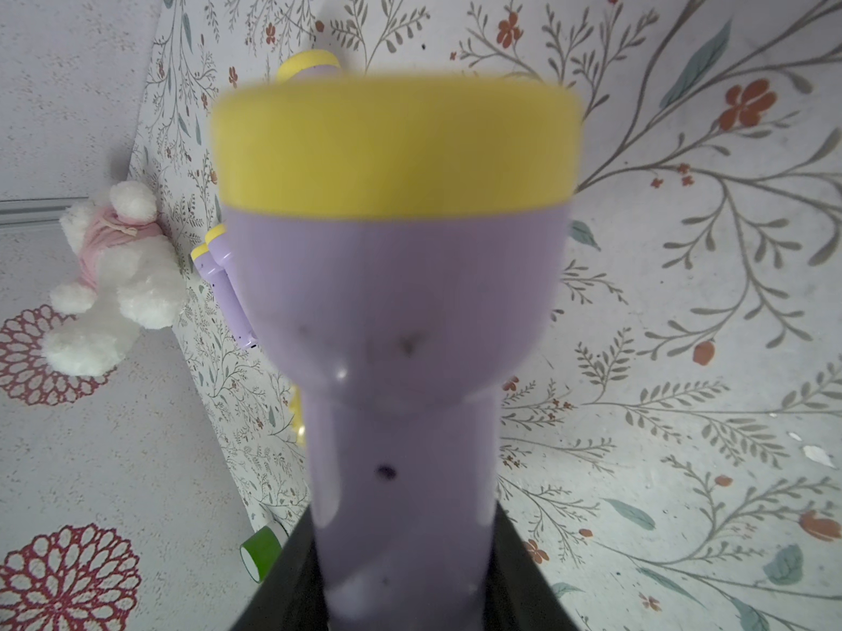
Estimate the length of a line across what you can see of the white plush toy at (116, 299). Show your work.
Real size: about 24.8 cm
Edges: (107, 371), (133, 181)
Apparent size = sqrt((133 - 107)^2 + (371 - 181)^2) = 192 px
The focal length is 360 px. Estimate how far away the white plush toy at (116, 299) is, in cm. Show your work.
Depth = focal length * real size / apparent size = 360 * 24.8 / 192 = 46.5 cm
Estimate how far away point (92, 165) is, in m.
0.619
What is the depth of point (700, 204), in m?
0.152
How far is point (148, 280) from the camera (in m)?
0.454
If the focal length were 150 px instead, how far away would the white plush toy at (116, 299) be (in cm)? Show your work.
Depth = focal length * real size / apparent size = 150 * 24.8 / 192 = 19.4 cm
